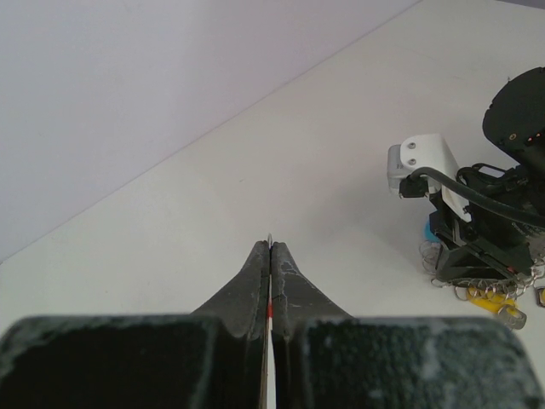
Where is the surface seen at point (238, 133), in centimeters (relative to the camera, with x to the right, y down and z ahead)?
(-6.4, -13.5, 70.2)

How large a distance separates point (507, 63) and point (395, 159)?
470 mm

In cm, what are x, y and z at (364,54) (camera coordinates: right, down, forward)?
(18.8, -30.8, 75.2)

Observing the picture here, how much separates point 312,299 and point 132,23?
60.8 cm

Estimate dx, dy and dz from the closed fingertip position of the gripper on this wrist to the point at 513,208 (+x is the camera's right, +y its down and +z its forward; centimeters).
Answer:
(17.7, -1.6, 11.6)

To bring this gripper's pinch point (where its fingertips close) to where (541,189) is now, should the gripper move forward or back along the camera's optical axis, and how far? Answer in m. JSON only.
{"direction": "forward", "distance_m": 0.120}

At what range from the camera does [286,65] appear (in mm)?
743

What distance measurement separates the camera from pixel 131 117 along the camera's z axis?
642 millimetres

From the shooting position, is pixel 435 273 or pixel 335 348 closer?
pixel 335 348

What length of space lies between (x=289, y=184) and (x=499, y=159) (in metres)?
0.295

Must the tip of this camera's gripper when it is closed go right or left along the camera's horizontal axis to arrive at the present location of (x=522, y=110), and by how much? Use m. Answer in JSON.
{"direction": "right", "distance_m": 0.160}

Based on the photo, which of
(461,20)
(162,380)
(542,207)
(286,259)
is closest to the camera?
(162,380)

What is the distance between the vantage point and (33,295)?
587 mm

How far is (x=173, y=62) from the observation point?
627 mm

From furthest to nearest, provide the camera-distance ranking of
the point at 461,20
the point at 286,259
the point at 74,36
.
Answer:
the point at 461,20
the point at 74,36
the point at 286,259

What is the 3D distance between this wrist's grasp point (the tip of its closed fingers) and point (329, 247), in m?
0.345

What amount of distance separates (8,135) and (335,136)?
511 mm

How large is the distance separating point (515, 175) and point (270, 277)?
269 mm

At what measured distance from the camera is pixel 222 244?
1.777ft

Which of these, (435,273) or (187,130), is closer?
(435,273)

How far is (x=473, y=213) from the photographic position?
299 mm

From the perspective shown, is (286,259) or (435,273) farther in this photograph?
(435,273)

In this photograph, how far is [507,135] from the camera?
9.32 inches

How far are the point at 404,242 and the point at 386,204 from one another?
2.62 inches

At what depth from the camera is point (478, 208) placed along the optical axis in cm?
30.0

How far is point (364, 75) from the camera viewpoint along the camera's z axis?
70.7 cm

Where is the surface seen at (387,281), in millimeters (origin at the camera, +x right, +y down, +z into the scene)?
(136, 91, 430)
